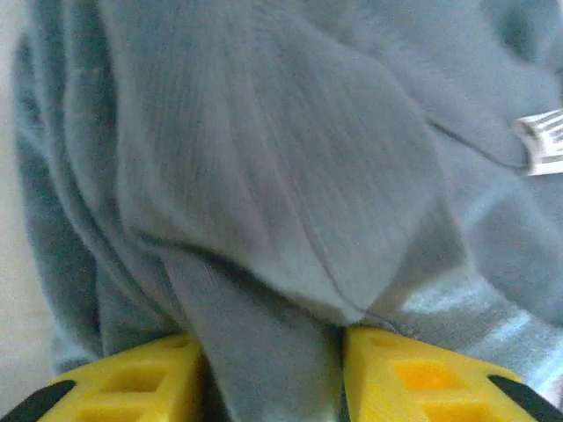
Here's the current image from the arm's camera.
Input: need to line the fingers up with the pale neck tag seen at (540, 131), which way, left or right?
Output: Right!
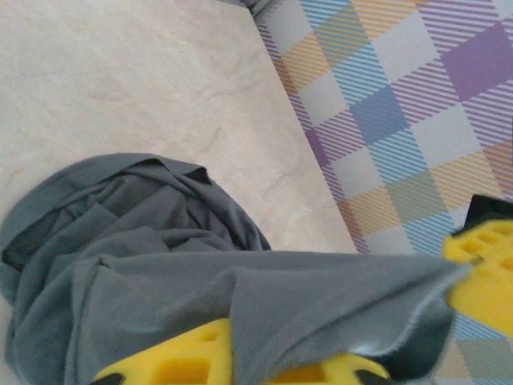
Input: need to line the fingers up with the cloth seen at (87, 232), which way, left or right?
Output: Left!
